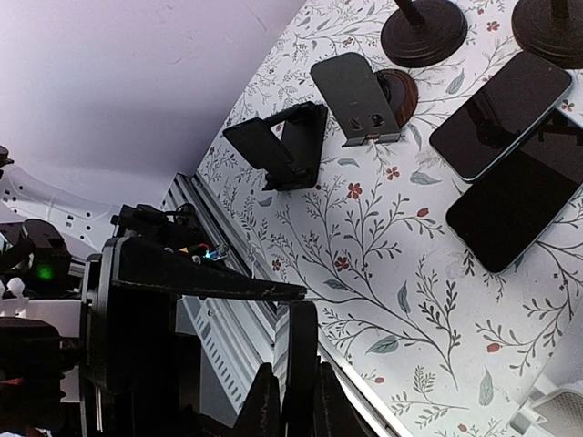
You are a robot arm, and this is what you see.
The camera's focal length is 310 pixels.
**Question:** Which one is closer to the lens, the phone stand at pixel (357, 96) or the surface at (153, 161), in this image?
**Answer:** The phone stand at pixel (357, 96)

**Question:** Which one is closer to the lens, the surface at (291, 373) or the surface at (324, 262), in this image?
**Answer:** The surface at (291, 373)

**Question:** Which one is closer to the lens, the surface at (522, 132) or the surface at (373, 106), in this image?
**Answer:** The surface at (522, 132)

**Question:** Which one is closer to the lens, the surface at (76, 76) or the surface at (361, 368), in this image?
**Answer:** The surface at (361, 368)

